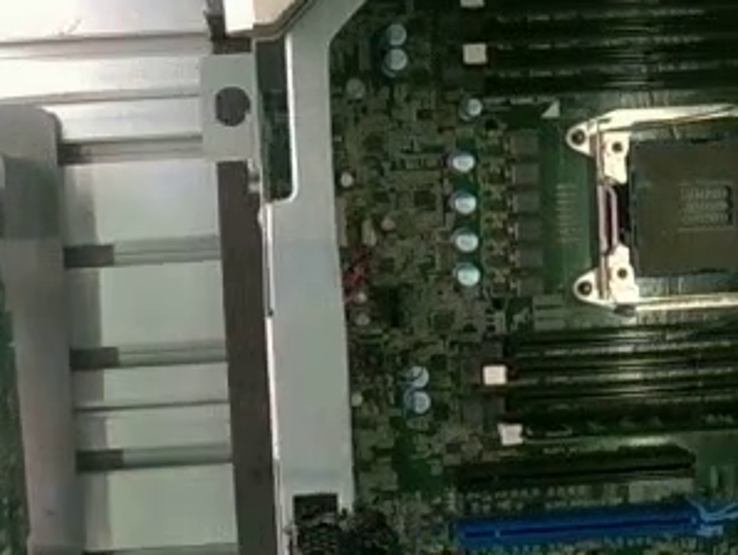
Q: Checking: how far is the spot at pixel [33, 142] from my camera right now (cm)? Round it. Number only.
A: 36
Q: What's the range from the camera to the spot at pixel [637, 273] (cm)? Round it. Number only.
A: 37
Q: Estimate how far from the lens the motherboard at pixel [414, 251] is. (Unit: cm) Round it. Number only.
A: 36
